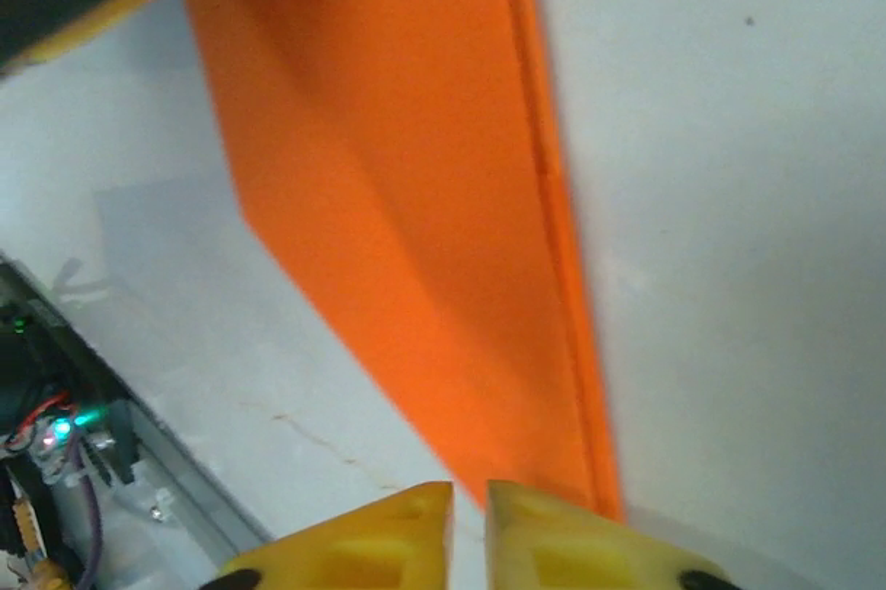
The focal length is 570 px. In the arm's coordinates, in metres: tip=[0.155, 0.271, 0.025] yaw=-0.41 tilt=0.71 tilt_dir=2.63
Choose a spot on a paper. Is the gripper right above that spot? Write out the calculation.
Paper: at (422, 218)
Where the gripper would land: (524, 464)
Gap right in the image ≈ -0.024 m
Gap up in the image ≈ 0.042 m
Image right, in the arm's axes = (cos(yaw), sin(yaw)) = (cos(-0.41), sin(-0.41)) = (0.917, -0.399)
Image up, in the arm's axes = (-sin(yaw), cos(yaw)) = (0.399, 0.917)
Move = gap right × image right + gap up × image up = -0.024 × (0.917, -0.399) + 0.042 × (0.399, 0.917) = (-0.005, 0.048) m
New position = tip + move = (0.155, 0.271) + (-0.005, 0.048) = (0.150, 0.319) m
Length of the move = √((-0.005)² + 0.048²) = 0.048 m
Lined up (within 0.02 m)? 0.048 ≥ 0.02, so no
